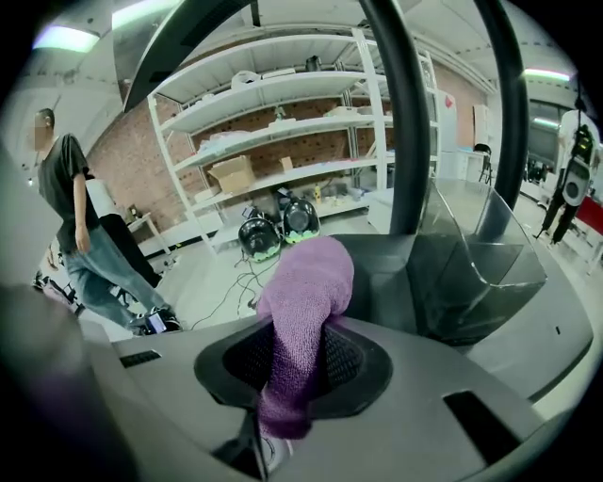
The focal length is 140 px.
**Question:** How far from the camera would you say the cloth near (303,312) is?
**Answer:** That's 82 mm.

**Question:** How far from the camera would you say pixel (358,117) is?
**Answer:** That's 970 mm.

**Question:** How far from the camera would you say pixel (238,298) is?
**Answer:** That's 946 mm.

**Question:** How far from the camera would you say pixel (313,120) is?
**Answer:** That's 970 mm.

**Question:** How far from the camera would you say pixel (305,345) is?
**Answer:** That's 74 mm.

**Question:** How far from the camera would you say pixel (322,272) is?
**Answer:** That's 107 mm.

